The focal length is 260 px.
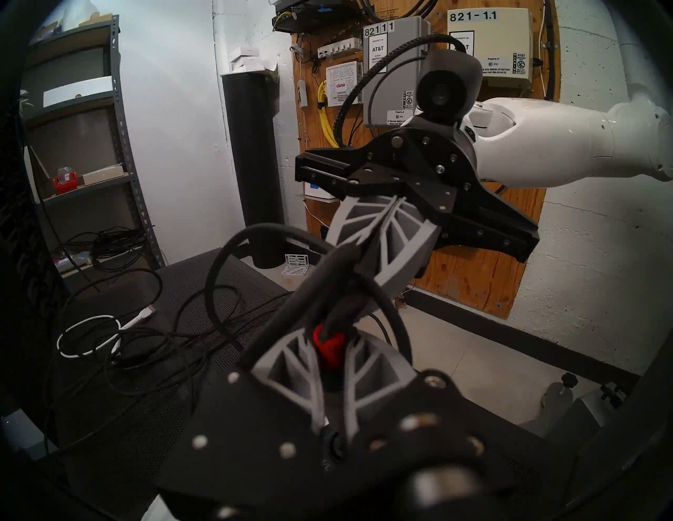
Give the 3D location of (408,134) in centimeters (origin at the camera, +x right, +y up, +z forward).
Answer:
(5.2, 8.8, 17.5)

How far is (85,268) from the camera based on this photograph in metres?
0.963

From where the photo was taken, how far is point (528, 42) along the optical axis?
0.520 m

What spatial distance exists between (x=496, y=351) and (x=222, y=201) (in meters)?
1.796

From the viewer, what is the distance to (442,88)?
15.2 cm

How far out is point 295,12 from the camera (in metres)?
0.821

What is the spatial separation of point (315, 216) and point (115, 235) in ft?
3.603

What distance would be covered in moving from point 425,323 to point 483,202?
1.183 m

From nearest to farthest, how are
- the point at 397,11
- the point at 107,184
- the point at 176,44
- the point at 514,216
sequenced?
the point at 514,216 → the point at 397,11 → the point at 107,184 → the point at 176,44

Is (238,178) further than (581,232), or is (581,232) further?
(238,178)

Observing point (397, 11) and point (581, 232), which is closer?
point (581, 232)

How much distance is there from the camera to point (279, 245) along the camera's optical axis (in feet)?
5.843

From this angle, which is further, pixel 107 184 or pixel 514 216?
pixel 107 184

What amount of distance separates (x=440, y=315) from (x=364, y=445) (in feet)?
4.275

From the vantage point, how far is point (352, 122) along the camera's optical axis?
1.131 metres

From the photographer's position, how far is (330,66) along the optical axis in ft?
3.495

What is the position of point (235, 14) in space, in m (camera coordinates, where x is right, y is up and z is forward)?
(-0.606, 1.483, 1.257)

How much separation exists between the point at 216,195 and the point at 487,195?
1773 millimetres

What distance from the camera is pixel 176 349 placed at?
278 millimetres

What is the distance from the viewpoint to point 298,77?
4.031ft

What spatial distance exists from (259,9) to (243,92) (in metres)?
0.549

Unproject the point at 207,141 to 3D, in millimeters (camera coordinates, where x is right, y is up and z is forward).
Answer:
(-797, 734, 1499)

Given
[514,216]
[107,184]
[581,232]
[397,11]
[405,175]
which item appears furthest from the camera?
[107,184]
